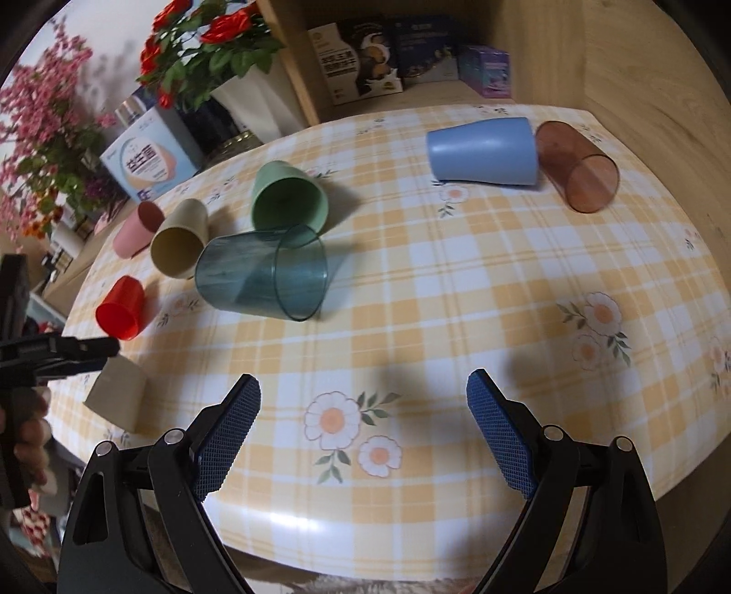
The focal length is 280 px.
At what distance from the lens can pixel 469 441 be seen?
0.143 meters

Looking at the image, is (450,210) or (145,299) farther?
(145,299)

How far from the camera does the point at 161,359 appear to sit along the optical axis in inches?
9.45

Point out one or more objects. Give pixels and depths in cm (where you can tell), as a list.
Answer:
- printed box (149, 160): 51.7 cm
- blue cup (484, 151): 21.4 cm
- table (457, 283): 20.2 cm
- clear teal cup (263, 274)
- brown clear cup (578, 167)
- rose pot (242, 101): 38.7 cm

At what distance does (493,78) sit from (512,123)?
0.389m

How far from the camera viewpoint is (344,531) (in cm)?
12.9

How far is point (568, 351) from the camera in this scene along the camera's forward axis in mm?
151

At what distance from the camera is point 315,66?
438mm

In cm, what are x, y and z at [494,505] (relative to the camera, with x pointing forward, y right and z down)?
(11.7, 7.7, 11.5)

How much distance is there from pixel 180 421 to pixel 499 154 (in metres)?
0.372

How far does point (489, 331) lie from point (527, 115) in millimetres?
416

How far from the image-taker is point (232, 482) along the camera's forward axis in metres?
0.159

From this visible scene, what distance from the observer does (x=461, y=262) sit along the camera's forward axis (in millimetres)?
211

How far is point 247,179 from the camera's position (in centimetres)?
39.4

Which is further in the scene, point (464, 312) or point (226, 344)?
point (226, 344)

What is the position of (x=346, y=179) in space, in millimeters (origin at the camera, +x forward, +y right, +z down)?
(314, -16, -148)

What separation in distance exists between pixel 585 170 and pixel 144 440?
47.9 cm

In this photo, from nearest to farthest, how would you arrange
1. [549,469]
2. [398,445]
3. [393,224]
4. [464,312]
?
[549,469] → [398,445] → [464,312] → [393,224]
